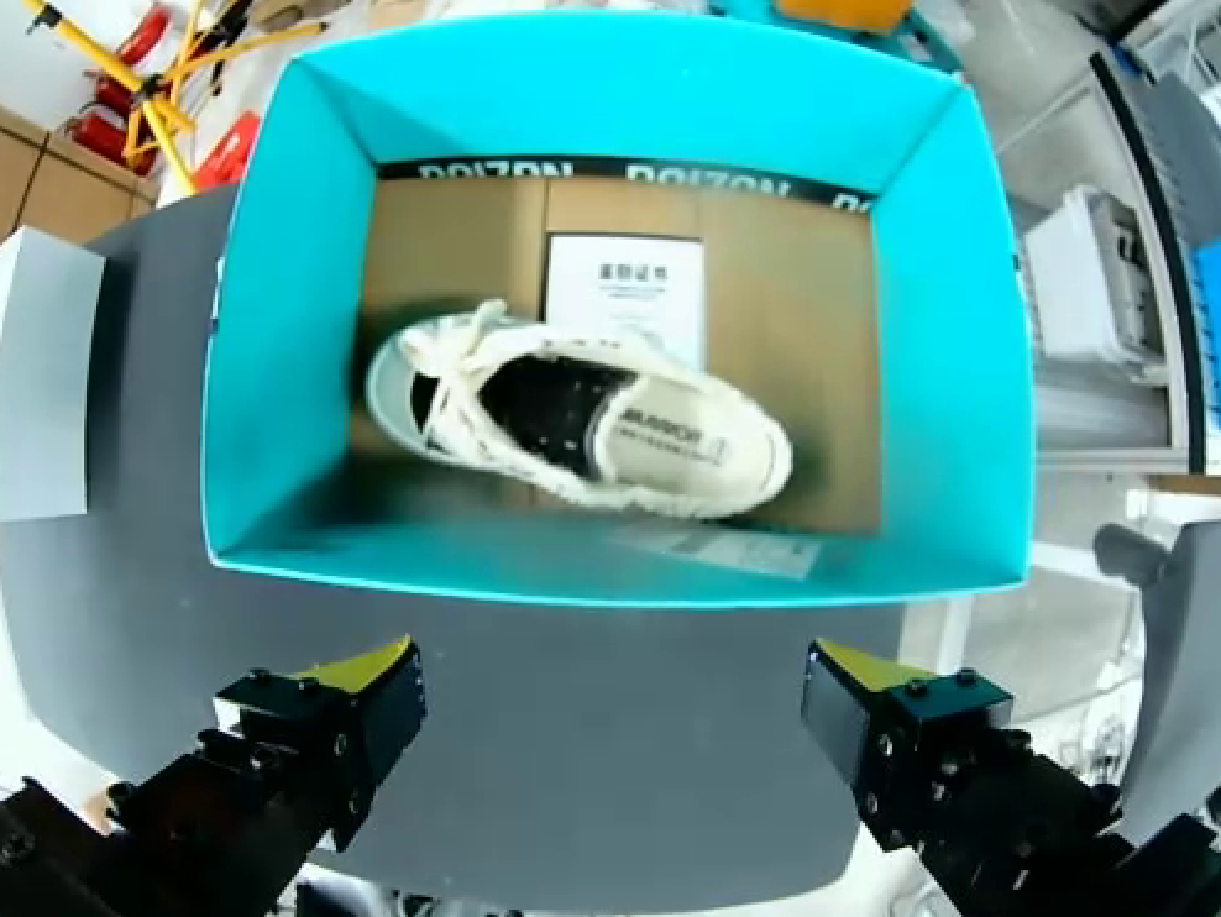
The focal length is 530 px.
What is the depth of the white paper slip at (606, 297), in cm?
36.4
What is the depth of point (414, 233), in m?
0.34
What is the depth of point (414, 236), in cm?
33.8
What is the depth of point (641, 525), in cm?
32.6
